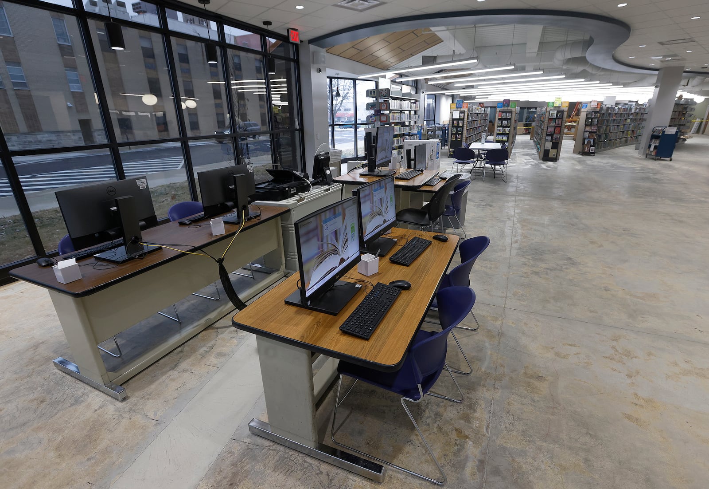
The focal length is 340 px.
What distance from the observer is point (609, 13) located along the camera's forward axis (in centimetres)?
605

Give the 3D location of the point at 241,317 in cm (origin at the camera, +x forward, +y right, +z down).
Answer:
(175, -58, 37)

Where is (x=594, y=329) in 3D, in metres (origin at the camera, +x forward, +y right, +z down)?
(2.96, 2.08, 0.74)

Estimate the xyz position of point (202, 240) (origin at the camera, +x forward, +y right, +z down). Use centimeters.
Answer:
(289, -129, -3)

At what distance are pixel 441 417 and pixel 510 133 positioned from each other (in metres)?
15.3

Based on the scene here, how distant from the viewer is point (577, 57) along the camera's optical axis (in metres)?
11.8

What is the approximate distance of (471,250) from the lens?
8.55ft

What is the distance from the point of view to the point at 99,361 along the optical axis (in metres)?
2.36

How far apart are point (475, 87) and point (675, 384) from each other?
18.4 meters

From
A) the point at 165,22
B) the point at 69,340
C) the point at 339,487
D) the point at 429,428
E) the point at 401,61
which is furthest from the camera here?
the point at 401,61

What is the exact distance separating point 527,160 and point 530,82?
9.88ft

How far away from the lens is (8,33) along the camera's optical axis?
13.3ft

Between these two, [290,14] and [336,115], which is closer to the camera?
[290,14]

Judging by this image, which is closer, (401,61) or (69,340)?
(69,340)

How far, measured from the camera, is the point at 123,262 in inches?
98.0

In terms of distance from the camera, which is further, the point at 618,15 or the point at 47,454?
the point at 618,15

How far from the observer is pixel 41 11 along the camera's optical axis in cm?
430

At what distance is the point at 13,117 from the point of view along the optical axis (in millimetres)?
4168

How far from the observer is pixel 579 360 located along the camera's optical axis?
260 centimetres

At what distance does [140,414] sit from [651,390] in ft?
11.1

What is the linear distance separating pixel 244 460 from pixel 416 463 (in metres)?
0.94

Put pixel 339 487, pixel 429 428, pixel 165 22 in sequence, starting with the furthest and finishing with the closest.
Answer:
pixel 165 22 > pixel 429 428 > pixel 339 487

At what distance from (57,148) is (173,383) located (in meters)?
3.71
